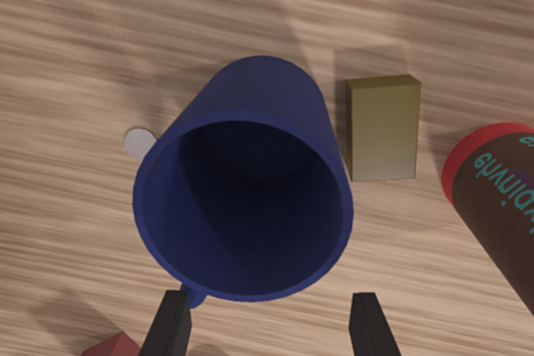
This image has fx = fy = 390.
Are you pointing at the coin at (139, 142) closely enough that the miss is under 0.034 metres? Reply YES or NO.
NO
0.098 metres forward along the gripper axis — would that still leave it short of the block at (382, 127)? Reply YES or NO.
NO
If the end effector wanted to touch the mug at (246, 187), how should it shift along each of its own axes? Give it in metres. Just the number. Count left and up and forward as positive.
[+0.012, +0.011, +0.070]
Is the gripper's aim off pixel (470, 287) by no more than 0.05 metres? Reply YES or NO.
NO
